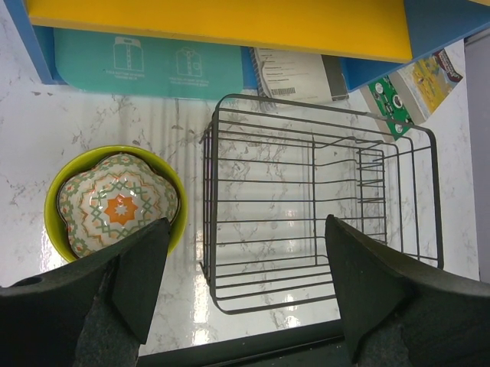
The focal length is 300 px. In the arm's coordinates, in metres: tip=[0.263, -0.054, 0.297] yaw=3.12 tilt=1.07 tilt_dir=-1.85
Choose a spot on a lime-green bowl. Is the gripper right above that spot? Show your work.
Lime-green bowl: at (53, 200)
Spot straight below the gripper: (181, 223)
Gap right in the image ≈ -0.103 m
Gap up in the image ≈ 0.019 m
Image right, in the arm's axes = (cos(yaw), sin(yaw)) = (cos(3.12), sin(3.12)) = (-1.000, 0.022)
Image up, in the arm's axes = (-sin(yaw), cos(yaw)) = (-0.022, -1.000)
Move = gap right · image right + gap up · image up = -0.103 · (-1.000, 0.022) + 0.019 · (-0.022, -1.000) = (0.103, -0.021) m
Goal = tip + move = (0.263, -0.054) + (0.103, -0.021) = (0.366, -0.075) m
Distance to move = √(0.103² + (-0.021)²) = 0.105 m
Lined up (within 0.02 m)? 0.105 ≥ 0.02, so no
